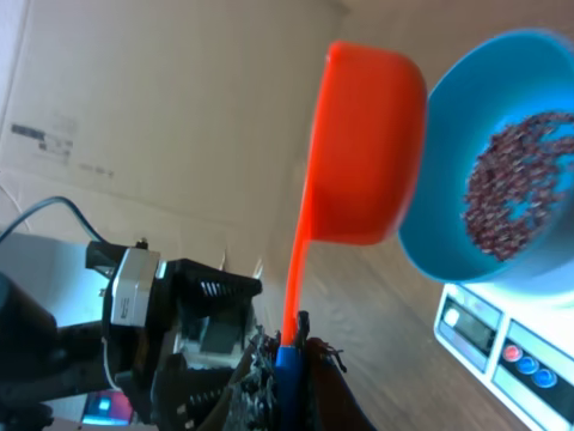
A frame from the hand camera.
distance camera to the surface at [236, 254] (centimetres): 111
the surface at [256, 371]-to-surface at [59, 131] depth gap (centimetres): 82
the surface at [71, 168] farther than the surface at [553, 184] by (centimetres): 67
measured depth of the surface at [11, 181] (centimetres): 91
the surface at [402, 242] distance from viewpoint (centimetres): 30
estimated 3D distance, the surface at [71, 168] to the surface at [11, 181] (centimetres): 13
